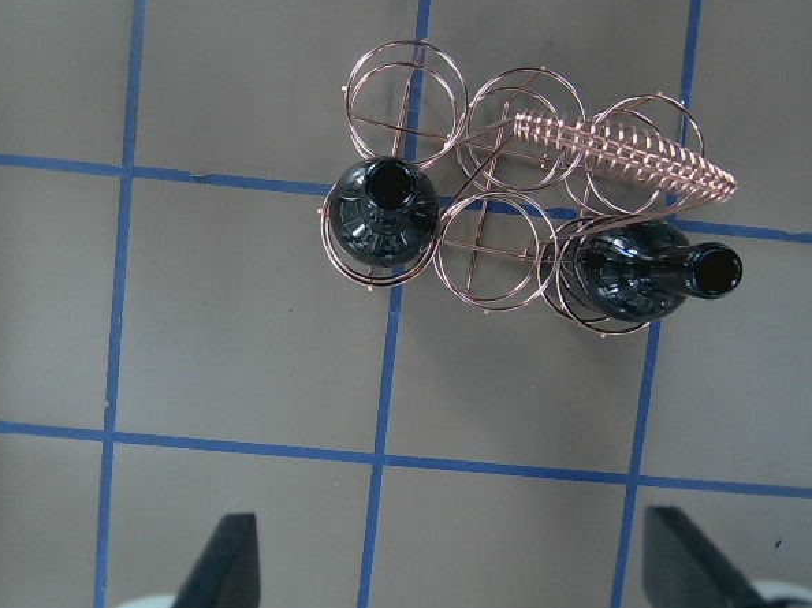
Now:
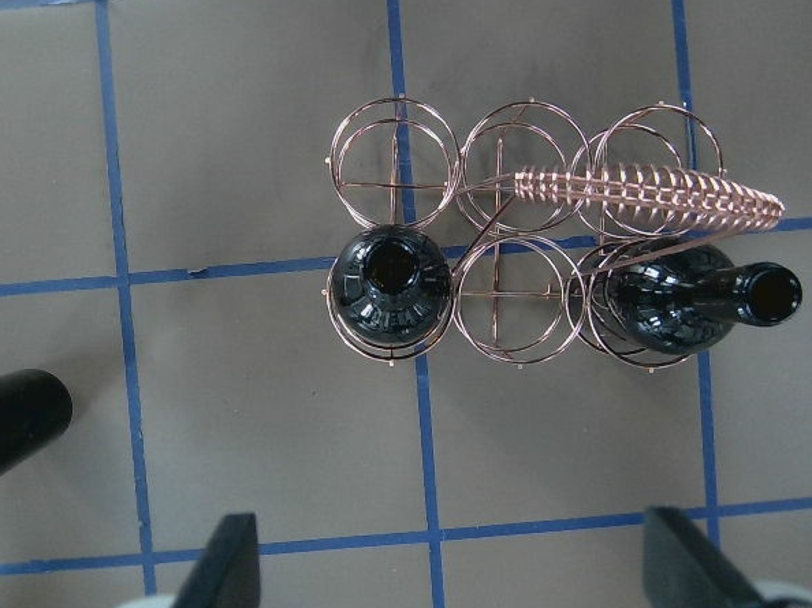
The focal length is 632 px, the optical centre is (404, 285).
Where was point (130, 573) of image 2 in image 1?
[89, 447]
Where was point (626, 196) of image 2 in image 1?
[606, 150]
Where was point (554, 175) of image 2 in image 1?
[549, 121]
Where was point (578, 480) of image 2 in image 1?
[519, 430]
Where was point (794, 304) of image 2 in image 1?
[734, 282]
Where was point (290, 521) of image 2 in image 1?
[248, 423]
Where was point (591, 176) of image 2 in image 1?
[580, 128]
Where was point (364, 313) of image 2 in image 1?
[355, 233]
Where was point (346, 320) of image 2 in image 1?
[337, 238]
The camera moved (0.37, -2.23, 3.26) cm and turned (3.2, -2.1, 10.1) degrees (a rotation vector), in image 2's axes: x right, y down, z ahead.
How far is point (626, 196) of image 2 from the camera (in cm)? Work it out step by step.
Same point in image 1: (606, 150)
Lens distortion: small
With the camera's turn undone = (606, 150) rotated by (-3.2, 2.1, -10.1) degrees = (605, 150)
Shift in y = 150 - 196 = -46 px
Pixels from centre = 150 - 285 = -135 px
Depth = (focal length · move down - pixels from centre · move ahead) / shift = (632 · (-2.23) - (-135) · 3.26) / (-46) = (-1409.36 - (-440.1)) / (-46) = -969.26 / (-46) = 21.1 cm
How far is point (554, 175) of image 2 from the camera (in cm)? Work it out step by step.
Same point in image 1: (549, 121)
Lens distortion: small
With the camera's turn undone = (549, 121) rotated by (-3.2, 2.1, -10.1) degrees = (543, 132)
Shift in y = 132 - 175 = -43 px
Pixels from centre = 132 - 285 = -153 px
Depth = (focal length · move down - pixels from centre · move ahead) / shift = (632 · (-2.23) - (-153) · 3.26) / (-43) = (-1409.36 - (-498.78)) / (-43) = -910.58 / (-43) = 21.2 cm
